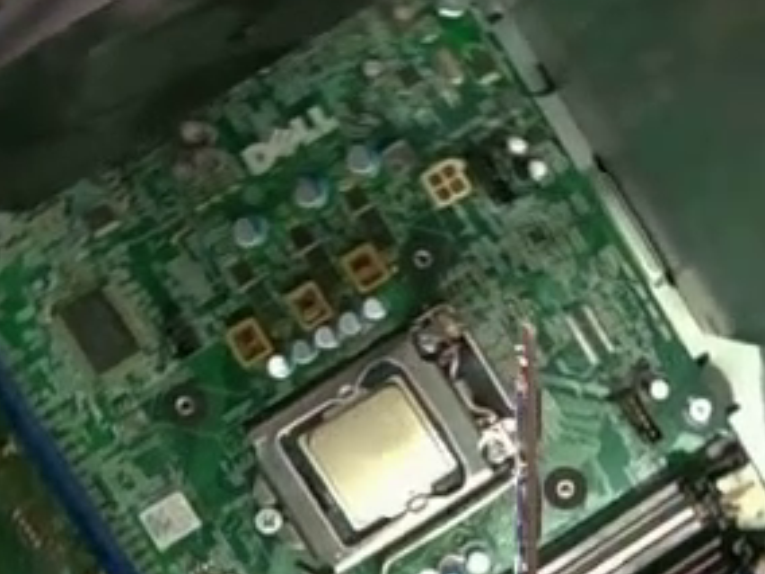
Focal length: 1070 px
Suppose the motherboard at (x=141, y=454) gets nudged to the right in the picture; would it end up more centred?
yes
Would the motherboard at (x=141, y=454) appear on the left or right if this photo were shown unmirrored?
left
